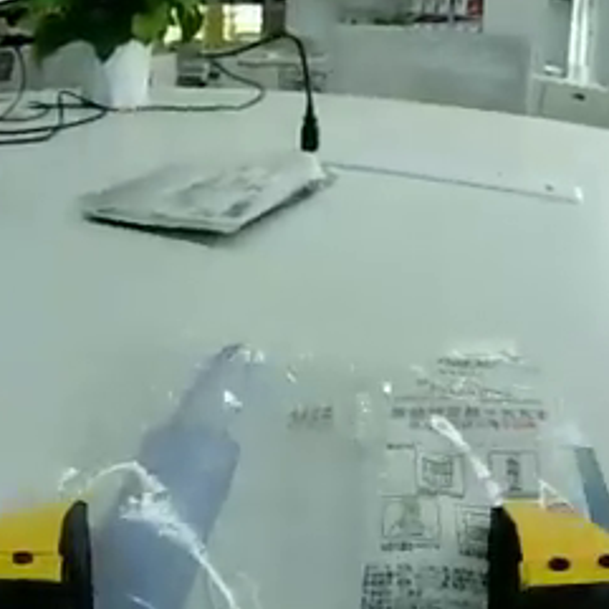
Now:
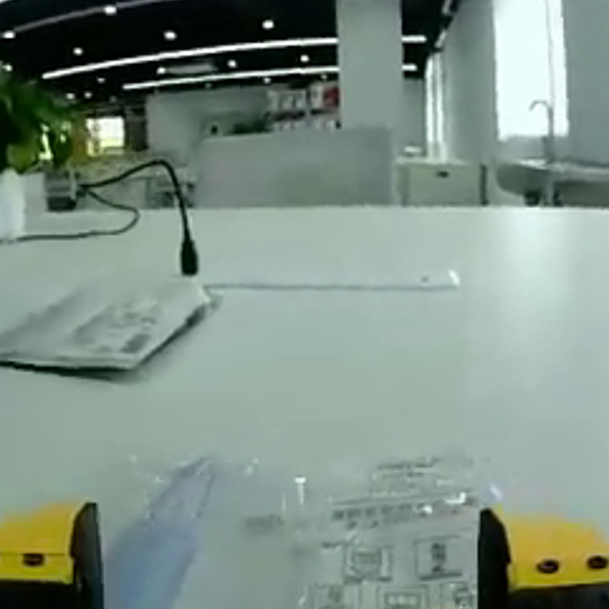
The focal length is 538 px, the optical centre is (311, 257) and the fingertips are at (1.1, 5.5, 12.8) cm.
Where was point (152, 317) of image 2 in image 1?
[261, 185]
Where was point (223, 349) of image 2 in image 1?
[329, 226]
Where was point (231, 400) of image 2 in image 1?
[326, 276]
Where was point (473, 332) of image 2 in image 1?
[584, 249]
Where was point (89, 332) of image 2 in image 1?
[193, 194]
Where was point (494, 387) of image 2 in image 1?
[596, 307]
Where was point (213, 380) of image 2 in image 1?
[314, 254]
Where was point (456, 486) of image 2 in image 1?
[530, 395]
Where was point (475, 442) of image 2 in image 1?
[560, 357]
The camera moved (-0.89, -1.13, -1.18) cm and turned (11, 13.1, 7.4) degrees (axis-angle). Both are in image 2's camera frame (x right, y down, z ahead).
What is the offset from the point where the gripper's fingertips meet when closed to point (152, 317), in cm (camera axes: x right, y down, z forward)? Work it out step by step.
In image 1: (261, 185)
Lens distortion: too large to triangulate
Depth ~ 35.3 cm
Right of the camera ~ -10.8 cm
Down from the camera ~ 4.1 cm
Offset = (right, down, depth) - fingertips = (-10.8, 4.1, 35.3) - (1.1, 5.5, 12.8) = (-11.9, -1.4, 22.5) cm
Between the fingers? no
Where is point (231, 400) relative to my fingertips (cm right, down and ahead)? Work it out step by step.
In image 1: (326, 276)
Lens distortion: too large to triangulate
Depth ~ 27.1 cm
Right of the camera ~ -4.2 cm
Down from the camera ~ 7.5 cm
Offset = (right, down, depth) - fingertips = (-4.2, 7.5, 27.1) - (1.1, 5.5, 12.8) = (-5.3, 2.0, 14.3) cm
Between the fingers? no
